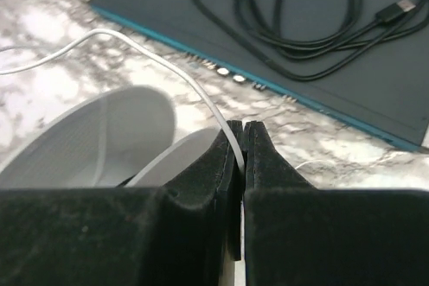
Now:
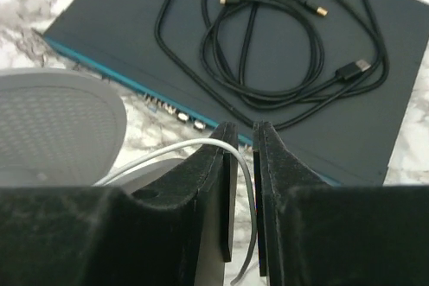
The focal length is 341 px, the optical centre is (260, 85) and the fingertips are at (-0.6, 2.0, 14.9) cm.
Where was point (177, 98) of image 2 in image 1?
[216, 53]
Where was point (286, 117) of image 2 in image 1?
[324, 66]
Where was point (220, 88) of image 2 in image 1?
[255, 41]
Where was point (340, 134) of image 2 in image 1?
[381, 80]
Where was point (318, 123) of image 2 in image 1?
[358, 71]
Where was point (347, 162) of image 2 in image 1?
[388, 108]
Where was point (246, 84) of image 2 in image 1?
[282, 35]
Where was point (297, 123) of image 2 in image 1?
[335, 72]
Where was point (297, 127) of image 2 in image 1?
[335, 75]
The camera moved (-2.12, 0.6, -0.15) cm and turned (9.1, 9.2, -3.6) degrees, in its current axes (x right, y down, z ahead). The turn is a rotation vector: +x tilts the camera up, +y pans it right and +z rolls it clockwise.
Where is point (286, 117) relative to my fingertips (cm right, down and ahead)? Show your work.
Same point in image 1: (324, 66)
Lens distortion: small
Corrected for the turn = (324, 66) rotated by (-9.1, -9.2, 3.6) degrees = (268, 123)
Parallax in x = 268 - 286 = -18 px
Pixels from centre = 268 - 260 = 8 px
Depth = (focal length * move right - pixels from centre * move ahead) / parallax = (341 * (-2.12) - 8 * (-0.15)) / (-18) = (-722.92 - (-1.2)) / (-18) = -721.72 / (-18) = 40.1 cm
Right of the camera = (x - centre x) * depth / focal length = (286 - 260) * 40.1 / 341 = 3.1 cm
Down from the camera = (y - centre y) * depth / focal length = (117 - 85) * 40.1 / 341 = 3.8 cm
From the fingertips = (right, down, depth) - fingertips = (3.1, 3.8, 40.1) - (-0.6, 2.0, 14.9) = (3.7, 1.8, 25.2) cm
Between the fingers? no
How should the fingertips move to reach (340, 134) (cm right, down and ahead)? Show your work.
Same point in image 1: (381, 80)
Lens distortion: small
Corrected for the turn = (381, 80) rotated by (-9.1, -9.2, 3.6) degrees = (322, 139)
Parallax in x = 322 - 340 = -18 px
Pixels from centre = 322 - 260 = 62 px
Depth = (focal length * move right - pixels from centre * move ahead) / parallax = (341 * (-2.12) - 62 * (-0.15)) / (-18) = (-722.92 - (-9.3)) / (-18) = -713.62 / (-18) = 39.6 cm
Right of the camera = (x - centre x) * depth / focal length = (340 - 260) * 39.6 / 341 = 9.3 cm
Down from the camera = (y - centre y) * depth / focal length = (134 - 85) * 39.6 / 341 = 5.7 cm
From the fingertips = (right, down, depth) - fingertips = (9.3, 5.7, 39.6) - (-0.6, 2.0, 14.9) = (9.9, 3.7, 24.7) cm
Between the fingers? no
